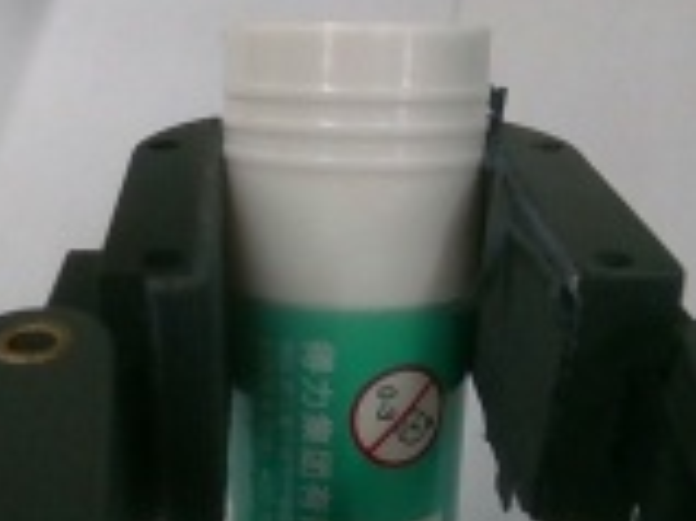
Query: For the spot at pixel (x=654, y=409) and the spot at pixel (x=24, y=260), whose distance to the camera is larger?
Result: The spot at pixel (x=24, y=260).
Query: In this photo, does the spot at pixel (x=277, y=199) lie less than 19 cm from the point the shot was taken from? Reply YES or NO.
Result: YES.
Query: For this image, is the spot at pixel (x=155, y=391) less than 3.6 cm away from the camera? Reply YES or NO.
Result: NO.
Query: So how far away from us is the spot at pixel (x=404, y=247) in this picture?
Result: About 9.7 cm.
